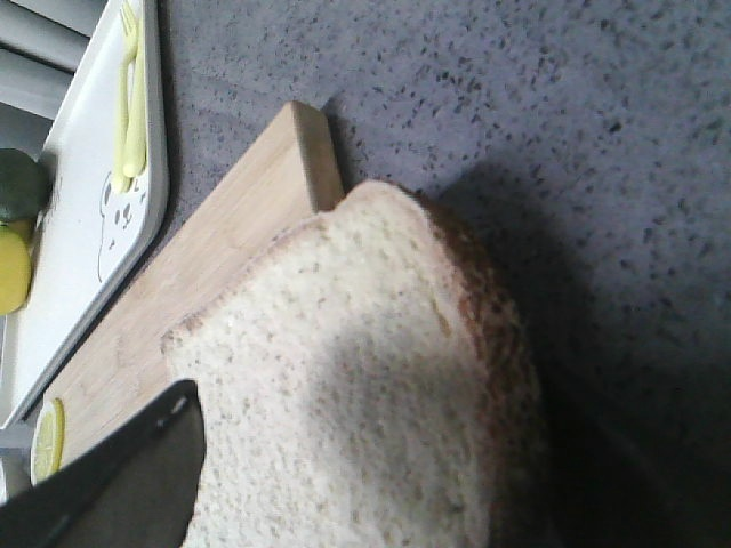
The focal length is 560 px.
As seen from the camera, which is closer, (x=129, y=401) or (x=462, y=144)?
(x=462, y=144)

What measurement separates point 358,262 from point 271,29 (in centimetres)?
17.8

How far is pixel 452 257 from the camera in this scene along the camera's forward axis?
0.378 ft

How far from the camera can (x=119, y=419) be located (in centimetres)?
28.4

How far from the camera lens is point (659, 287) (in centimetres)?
11.4

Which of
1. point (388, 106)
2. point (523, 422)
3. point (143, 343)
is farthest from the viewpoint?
point (143, 343)

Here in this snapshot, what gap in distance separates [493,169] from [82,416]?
0.948 ft

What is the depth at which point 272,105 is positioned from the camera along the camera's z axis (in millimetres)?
254

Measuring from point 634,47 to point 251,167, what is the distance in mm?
141

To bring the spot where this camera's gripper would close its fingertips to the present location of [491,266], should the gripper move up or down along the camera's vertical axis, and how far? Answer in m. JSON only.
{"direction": "up", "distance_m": 0.031}

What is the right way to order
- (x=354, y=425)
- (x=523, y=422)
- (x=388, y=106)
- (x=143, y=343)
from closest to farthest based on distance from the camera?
(x=523, y=422) → (x=354, y=425) → (x=388, y=106) → (x=143, y=343)

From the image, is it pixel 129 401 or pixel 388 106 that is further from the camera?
pixel 129 401

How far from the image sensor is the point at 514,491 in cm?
9.9

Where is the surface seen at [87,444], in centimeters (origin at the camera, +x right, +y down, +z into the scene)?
(-15.2, 10.1, 31.3)

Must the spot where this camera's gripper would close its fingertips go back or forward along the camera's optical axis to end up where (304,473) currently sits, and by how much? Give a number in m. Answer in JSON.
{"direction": "forward", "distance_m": 0.021}

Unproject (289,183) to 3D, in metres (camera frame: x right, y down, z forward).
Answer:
(-0.025, -0.027, 0.198)

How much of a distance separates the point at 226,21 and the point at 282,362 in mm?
231

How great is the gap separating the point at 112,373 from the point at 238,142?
0.464 ft

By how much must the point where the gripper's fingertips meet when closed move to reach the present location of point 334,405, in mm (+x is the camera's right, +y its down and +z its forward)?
(-10, 2, 17)

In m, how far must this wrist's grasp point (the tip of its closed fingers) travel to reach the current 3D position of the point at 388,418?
0.005

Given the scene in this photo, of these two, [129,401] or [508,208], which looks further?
[129,401]

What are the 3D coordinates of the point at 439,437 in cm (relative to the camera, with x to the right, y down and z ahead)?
(1.5, 3.4, 10.9)

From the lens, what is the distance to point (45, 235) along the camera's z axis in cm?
55.5

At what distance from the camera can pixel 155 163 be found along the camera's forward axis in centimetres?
32.2

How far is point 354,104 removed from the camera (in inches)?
8.07

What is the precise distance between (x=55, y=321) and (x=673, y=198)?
473 millimetres

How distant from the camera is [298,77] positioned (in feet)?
0.787
